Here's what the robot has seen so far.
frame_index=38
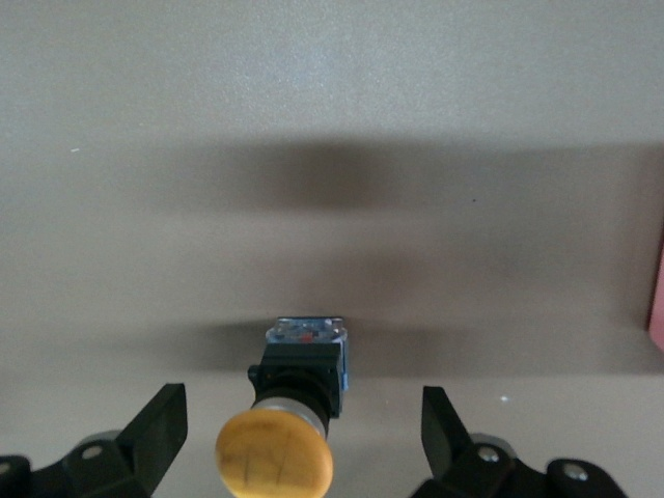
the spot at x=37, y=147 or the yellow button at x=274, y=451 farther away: spot at x=37, y=147
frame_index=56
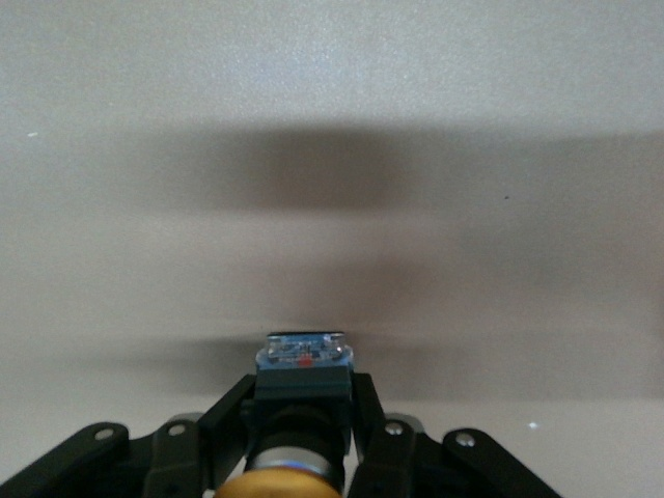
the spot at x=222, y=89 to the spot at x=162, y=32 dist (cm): 2.7
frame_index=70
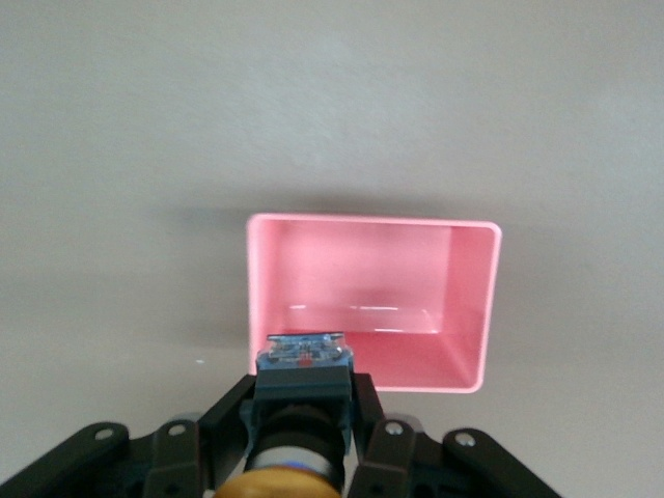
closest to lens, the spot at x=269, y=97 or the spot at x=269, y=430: spot at x=269, y=430
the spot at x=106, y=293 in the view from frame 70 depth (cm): 31.2
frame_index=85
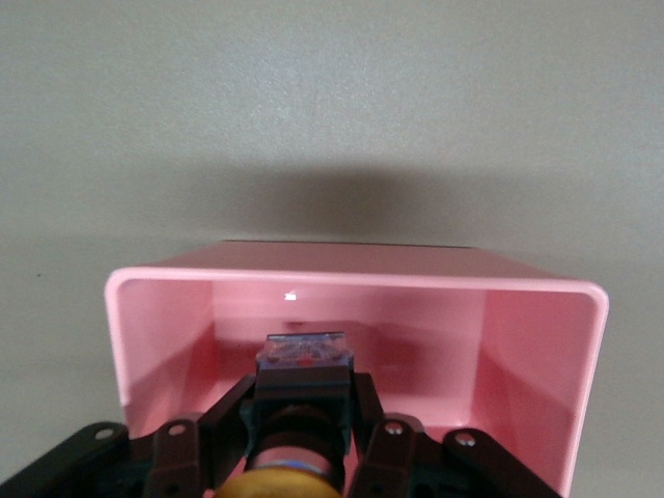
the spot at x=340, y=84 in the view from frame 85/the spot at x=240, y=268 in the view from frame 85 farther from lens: spot at x=340, y=84 in the view from frame 85
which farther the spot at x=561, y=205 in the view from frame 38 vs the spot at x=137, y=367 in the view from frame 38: spot at x=137, y=367 in the view from frame 38
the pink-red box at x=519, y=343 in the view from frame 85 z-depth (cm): 15.7
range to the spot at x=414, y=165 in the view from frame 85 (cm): 17.5
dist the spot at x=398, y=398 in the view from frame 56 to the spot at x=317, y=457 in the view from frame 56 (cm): 7.8
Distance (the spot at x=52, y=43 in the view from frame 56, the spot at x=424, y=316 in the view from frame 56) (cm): 17.1
